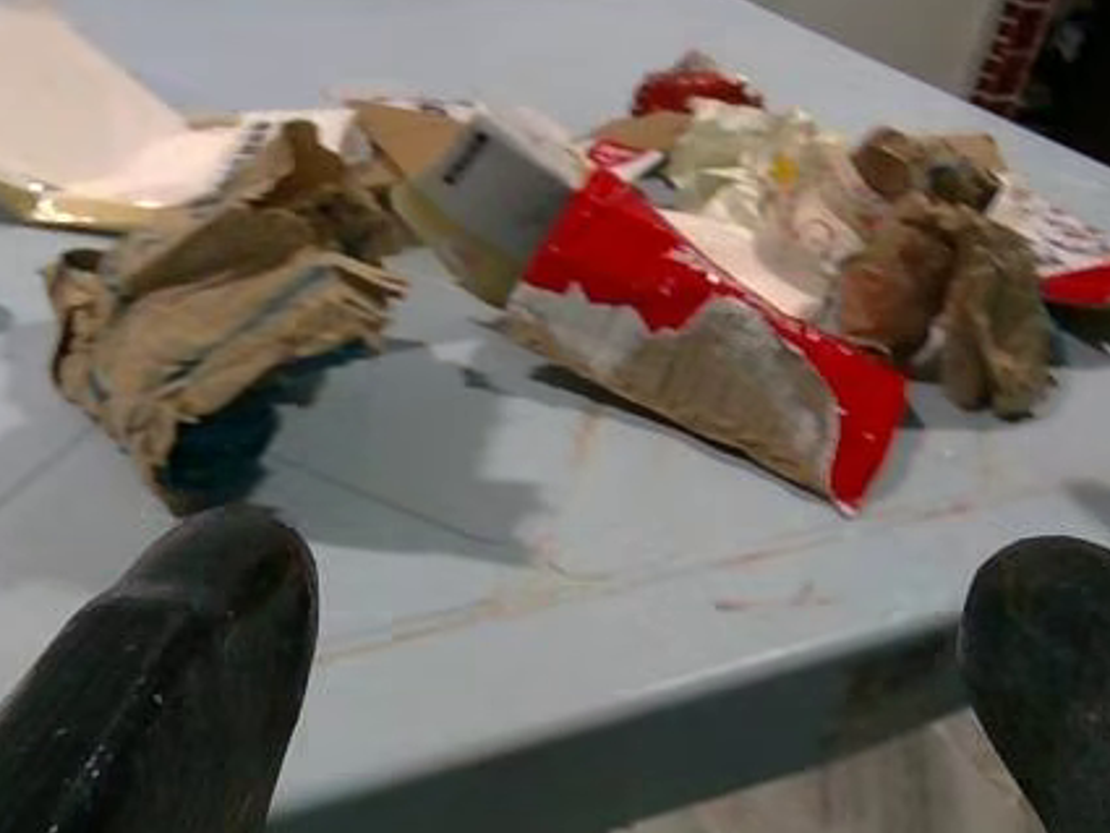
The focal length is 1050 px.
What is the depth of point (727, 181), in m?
0.411
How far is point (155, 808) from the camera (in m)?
0.065
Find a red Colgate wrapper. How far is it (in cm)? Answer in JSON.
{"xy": [620, 301], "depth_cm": 29.6}
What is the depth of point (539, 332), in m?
0.299
